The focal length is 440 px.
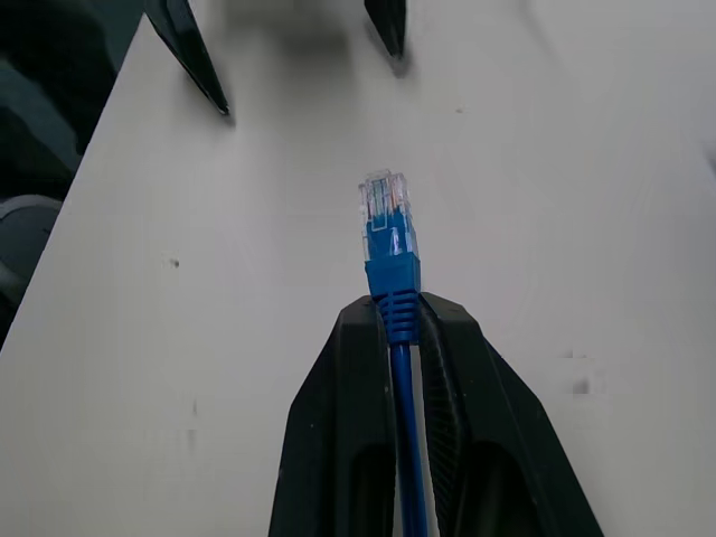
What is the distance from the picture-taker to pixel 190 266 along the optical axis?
15.2 centimetres

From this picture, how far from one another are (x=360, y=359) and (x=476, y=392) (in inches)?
0.72

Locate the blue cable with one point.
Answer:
(389, 261)

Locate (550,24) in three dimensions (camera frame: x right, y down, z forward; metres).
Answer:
(0.097, -0.120, 0.214)

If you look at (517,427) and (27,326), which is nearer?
(517,427)

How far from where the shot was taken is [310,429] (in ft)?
0.209

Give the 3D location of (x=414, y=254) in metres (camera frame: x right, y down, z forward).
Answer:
(0.015, -0.003, 0.104)

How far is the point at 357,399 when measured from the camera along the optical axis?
0.064 meters

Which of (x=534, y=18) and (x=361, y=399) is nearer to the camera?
(x=361, y=399)

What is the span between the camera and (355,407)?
63 mm

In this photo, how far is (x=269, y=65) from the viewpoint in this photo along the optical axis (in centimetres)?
20.0

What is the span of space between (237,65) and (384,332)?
0.171 meters

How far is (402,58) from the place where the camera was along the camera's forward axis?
0.202 metres

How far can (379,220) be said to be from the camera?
118 mm

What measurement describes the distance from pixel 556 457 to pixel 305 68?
0.188m

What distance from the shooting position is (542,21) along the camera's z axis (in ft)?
0.704

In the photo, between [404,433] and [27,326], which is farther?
[27,326]

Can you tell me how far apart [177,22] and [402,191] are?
0.112m
